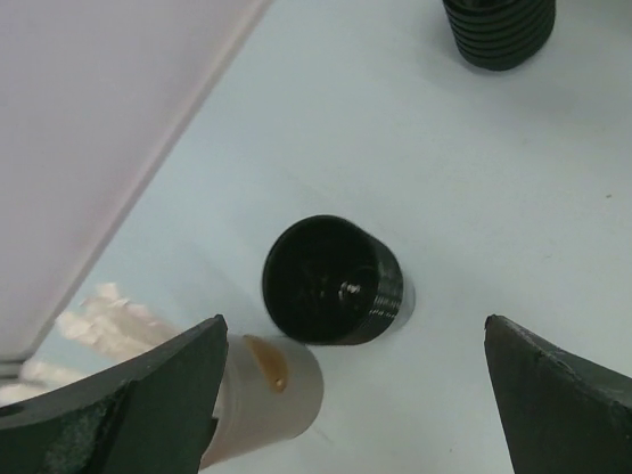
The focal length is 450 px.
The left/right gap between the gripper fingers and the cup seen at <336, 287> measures 17 mm to the left.
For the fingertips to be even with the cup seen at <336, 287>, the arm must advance 159 mm.
